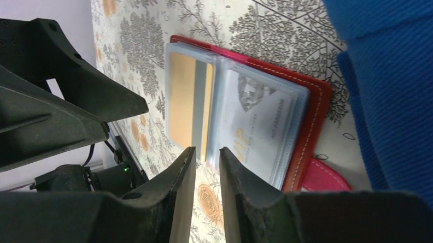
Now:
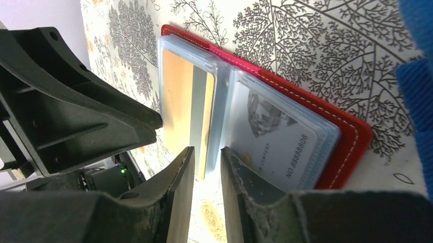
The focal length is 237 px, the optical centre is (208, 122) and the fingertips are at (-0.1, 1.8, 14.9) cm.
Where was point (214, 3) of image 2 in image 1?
[214, 14]
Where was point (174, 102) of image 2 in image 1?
[178, 97]
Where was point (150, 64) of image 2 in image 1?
[158, 67]
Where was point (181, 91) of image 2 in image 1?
[185, 86]
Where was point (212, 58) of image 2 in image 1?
[212, 54]
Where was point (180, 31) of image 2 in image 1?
[186, 39]
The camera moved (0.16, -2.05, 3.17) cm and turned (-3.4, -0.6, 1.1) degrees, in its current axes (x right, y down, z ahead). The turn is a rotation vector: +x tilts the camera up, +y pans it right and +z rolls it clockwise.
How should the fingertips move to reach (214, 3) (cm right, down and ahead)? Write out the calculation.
Same point in image 1: (214, 14)
Lens distortion: small
With the camera's turn undone = (214, 14) rotated by (3.4, 0.6, -1.1) degrees = (214, -4)
Disparity in y = -4 - 3 = -7 px, too small to triangulate
Depth ≈ 13.7 cm
Right of the camera = (x - centre x) × depth / focal length = (214 - 208) × 13.7 / 237 = 0.3 cm
Down from the camera = (y - centre y) × depth / focal length = (3 - 122) × 13.7 / 237 = -6.9 cm
Offset = (right, down, depth) - fingertips = (0.3, -6.9, 13.7) - (-0.1, 1.8, 14.9) = (0.4, -8.7, -1.2) cm
Would closing now pinch that exact spot? no
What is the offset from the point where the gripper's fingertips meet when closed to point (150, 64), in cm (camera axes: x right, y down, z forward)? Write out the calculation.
Same point in image 1: (158, 67)
Lens distortion: small
With the camera's turn undone = (158, 67) rotated by (3.4, 0.6, -1.1) degrees = (159, 53)
Disparity in y = 53 - 64 = -11 px
Pixels from centre = 53 - 122 = -69 px
Depth = (focal length × move down - pixels from centre × move ahead) / disparity = (237 × (-2.05) - (-69) × 3.17) / (-11) = (-485.85 - (-218.73)) / (-11) = -267.12 / (-11) = 24.3 cm
Right of the camera = (x - centre x) × depth / focal length = (150 - 208) × 24.3 / 237 = -5.9 cm
Down from the camera = (y - centre y) × depth / focal length = (64 - 122) × 24.3 / 237 = -5.9 cm
Offset = (right, down, depth) - fingertips = (-5.9, -5.9, 24.3) - (-0.1, 1.8, 14.9) = (-5.8, -7.7, 9.4) cm
Would closing now pinch that exact spot? no
